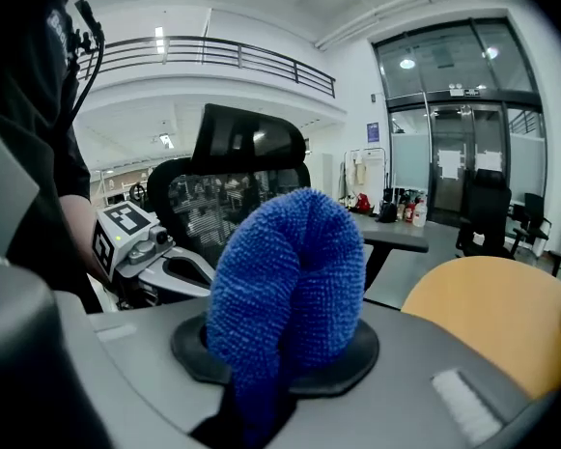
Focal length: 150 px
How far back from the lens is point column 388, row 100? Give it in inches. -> 86.1 in
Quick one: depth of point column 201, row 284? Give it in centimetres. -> 16.3 cm
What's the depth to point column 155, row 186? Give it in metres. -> 0.226 m
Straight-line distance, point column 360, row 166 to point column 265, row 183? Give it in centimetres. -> 328.8 cm
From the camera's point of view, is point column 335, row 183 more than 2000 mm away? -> yes
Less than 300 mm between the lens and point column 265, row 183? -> no
